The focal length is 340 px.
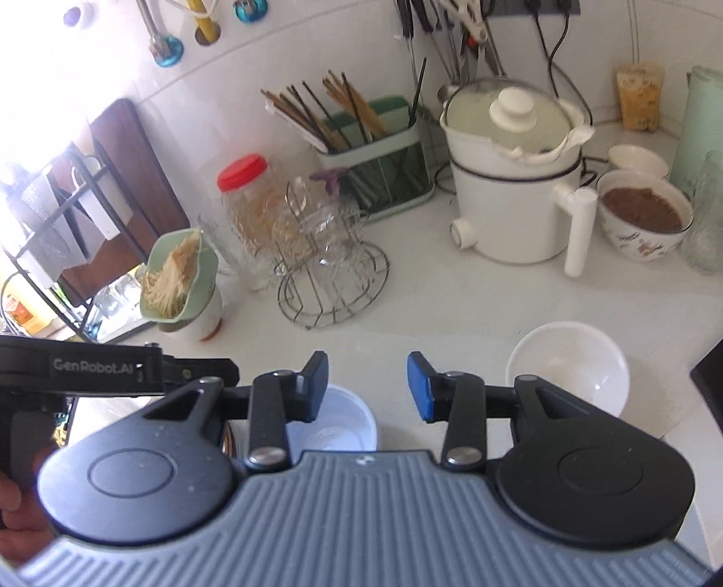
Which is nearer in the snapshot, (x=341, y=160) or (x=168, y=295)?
(x=168, y=295)

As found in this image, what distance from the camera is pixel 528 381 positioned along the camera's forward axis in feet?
0.282

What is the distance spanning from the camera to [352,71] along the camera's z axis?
486mm

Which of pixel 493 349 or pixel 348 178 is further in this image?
pixel 348 178

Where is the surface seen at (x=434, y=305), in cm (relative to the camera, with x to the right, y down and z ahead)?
(8.2, 3.3, 40.2)

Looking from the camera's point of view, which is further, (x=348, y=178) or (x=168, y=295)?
(x=348, y=178)

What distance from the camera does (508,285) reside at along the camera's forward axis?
38.9 cm

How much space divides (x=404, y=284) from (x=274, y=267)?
0.207 meters

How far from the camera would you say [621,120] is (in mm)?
596

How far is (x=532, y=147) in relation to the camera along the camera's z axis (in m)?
0.312

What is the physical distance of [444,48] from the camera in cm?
43.0

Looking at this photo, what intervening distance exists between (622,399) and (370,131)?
457mm

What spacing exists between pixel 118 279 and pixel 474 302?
2.161ft

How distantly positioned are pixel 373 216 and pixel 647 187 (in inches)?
17.86

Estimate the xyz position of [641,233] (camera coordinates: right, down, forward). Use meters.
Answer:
(0.317, -0.053, 0.287)

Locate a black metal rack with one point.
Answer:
(54, 226)

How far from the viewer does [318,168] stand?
1.636 feet

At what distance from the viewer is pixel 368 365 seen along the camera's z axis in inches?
14.57

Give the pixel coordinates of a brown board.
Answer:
(136, 172)
